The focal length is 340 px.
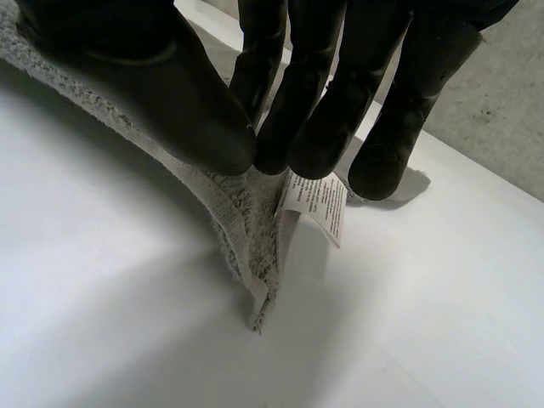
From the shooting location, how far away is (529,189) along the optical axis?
0.552 metres

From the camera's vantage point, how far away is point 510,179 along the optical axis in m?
0.565

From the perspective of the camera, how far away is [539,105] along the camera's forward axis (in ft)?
1.712

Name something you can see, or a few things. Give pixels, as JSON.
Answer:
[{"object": "white printed label", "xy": [316, 204]}]

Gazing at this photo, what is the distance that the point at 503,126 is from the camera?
55.6 cm

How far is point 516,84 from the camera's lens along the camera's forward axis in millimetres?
534

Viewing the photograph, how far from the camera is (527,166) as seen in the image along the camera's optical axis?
1.796 feet

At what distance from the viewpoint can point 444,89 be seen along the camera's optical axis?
1.966 feet

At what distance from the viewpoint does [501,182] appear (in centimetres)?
54.1

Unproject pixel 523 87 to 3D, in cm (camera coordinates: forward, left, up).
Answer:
(52.9, -40.5, 18.2)
